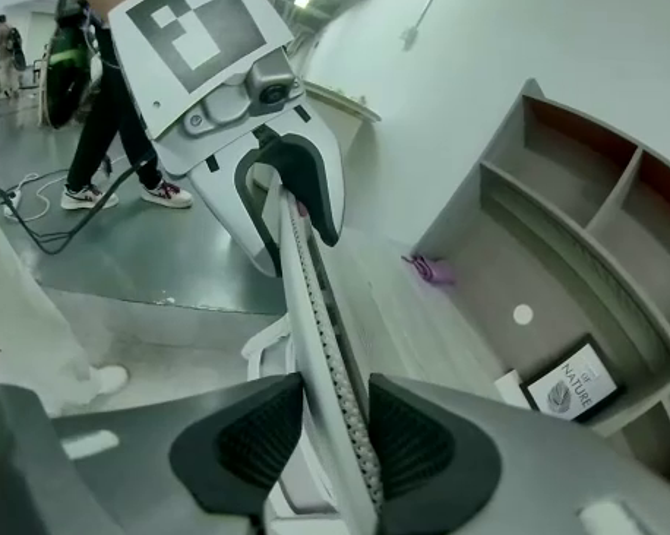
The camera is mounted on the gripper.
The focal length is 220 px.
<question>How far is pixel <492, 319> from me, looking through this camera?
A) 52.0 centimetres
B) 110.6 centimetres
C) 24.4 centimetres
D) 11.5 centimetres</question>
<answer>A</answer>
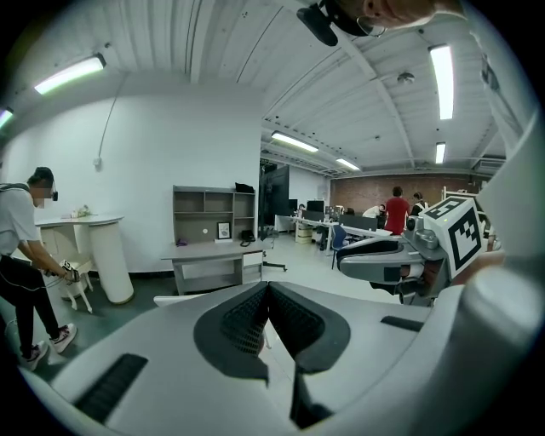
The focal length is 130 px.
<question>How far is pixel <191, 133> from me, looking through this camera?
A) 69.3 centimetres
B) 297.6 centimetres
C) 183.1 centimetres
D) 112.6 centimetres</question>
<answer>D</answer>
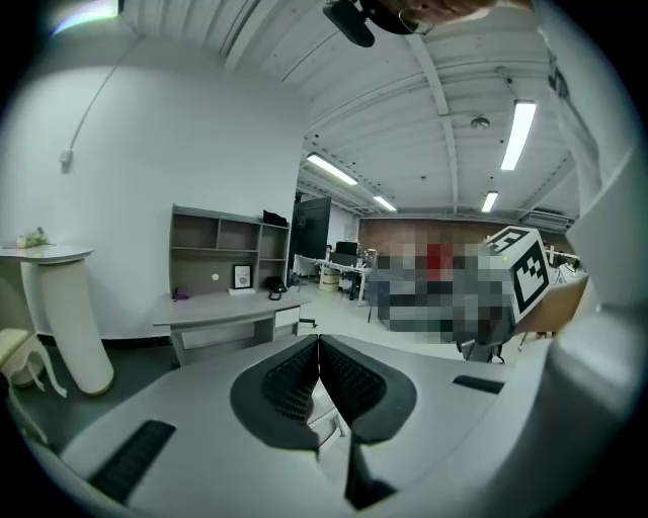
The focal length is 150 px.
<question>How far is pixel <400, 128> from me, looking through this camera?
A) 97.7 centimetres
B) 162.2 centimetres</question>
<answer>B</answer>
